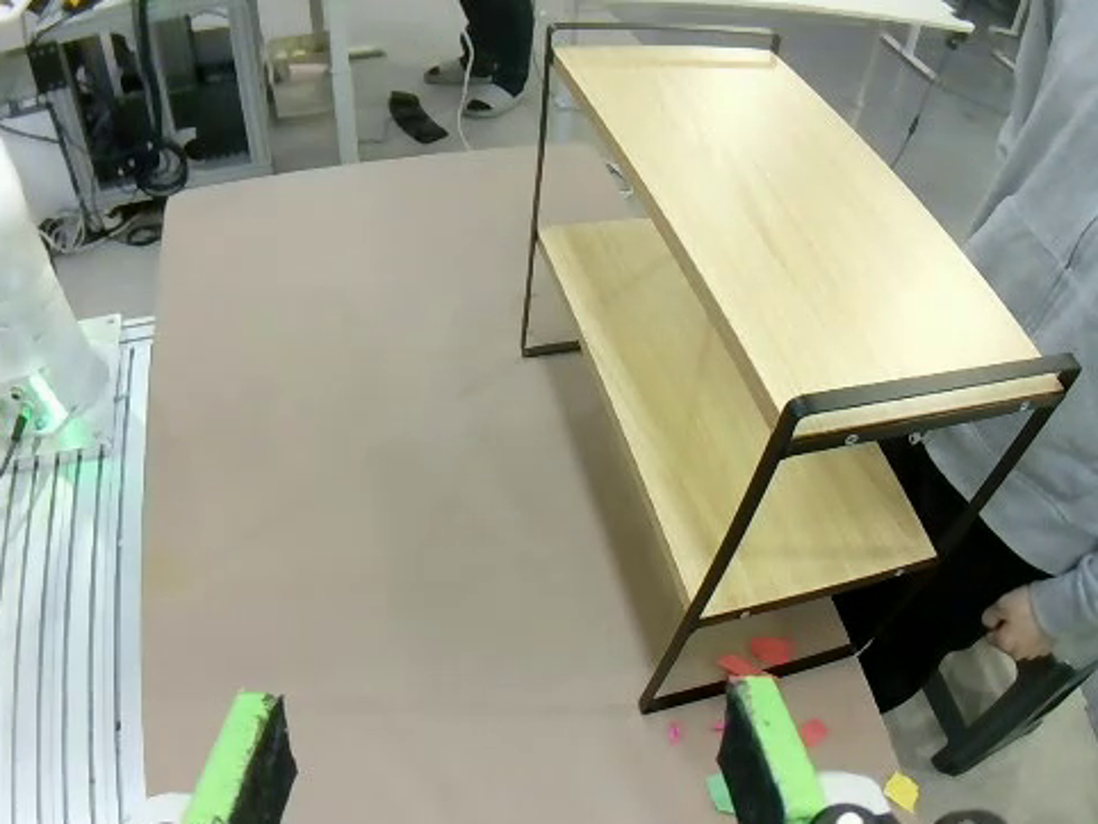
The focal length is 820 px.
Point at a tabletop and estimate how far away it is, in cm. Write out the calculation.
Position in the image: (370, 483)
Edge pixels: (143, 628), (616, 553)
Apparent size = sqrt((616 - 143)^2 + (628 - 553)^2) = 479 px
Real size: about 41.7 cm
Distance = focal length * real size / apparent size = 820 * 41.7 / 479 = 71.4 cm
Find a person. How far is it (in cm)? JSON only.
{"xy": [1023, 624], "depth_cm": 72.3}
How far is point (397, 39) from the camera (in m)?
3.112
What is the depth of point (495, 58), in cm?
253.6
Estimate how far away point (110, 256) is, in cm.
234.6
